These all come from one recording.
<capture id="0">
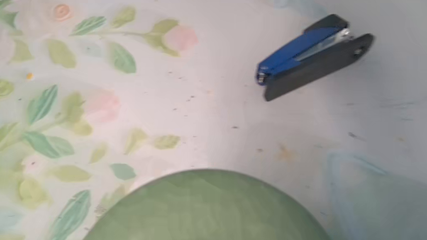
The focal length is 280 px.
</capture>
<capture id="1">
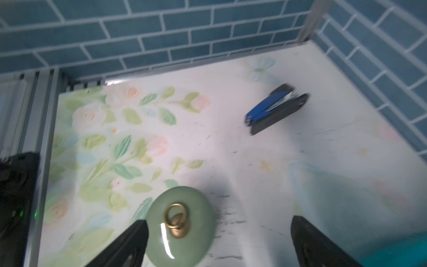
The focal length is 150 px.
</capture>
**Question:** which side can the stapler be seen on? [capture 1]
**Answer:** right

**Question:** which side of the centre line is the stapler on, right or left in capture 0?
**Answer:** right

